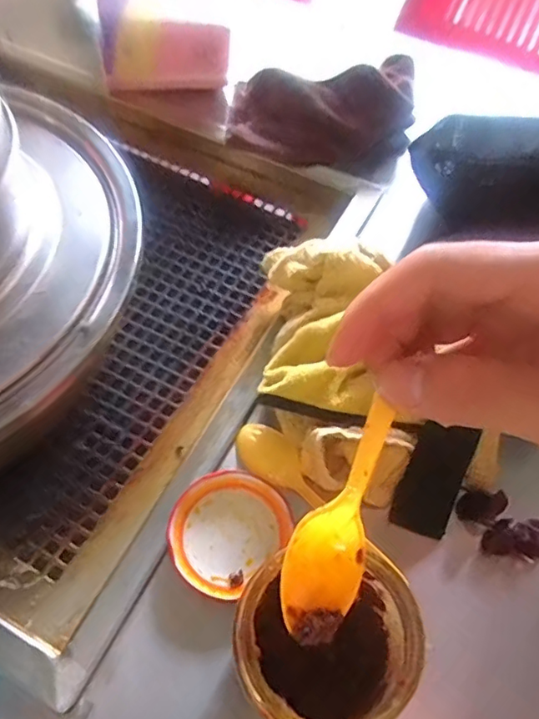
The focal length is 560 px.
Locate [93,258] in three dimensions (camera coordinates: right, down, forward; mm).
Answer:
(-97, -55, 305)

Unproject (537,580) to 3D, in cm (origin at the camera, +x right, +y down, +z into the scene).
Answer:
(21.8, 17.9, 45.1)

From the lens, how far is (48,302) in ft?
0.94

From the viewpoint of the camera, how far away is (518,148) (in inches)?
15.44

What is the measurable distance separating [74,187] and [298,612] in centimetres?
26.8

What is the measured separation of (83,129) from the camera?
0.36 metres

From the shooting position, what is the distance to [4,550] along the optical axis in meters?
0.34

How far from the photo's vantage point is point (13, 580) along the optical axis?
0.33 m

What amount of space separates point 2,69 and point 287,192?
312mm

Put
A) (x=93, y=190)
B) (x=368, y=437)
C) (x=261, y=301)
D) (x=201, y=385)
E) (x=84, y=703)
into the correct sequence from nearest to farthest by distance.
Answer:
(x=368, y=437), (x=84, y=703), (x=93, y=190), (x=201, y=385), (x=261, y=301)

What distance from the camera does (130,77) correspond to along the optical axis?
0.51m

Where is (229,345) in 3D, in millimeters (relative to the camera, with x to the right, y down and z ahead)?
(-30, -10, 412)

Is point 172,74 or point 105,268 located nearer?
point 105,268

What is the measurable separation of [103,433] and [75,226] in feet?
0.46

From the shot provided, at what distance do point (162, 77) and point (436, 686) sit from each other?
0.58m

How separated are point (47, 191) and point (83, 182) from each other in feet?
0.08

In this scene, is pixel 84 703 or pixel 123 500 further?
pixel 123 500

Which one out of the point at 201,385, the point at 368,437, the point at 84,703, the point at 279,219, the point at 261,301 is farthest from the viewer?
the point at 279,219

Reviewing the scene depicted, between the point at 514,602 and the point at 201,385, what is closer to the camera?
the point at 201,385

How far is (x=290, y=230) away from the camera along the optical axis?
1.583 ft

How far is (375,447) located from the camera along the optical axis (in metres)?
0.20

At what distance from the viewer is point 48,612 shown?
317 mm

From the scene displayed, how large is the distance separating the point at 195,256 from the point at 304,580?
1.025 ft
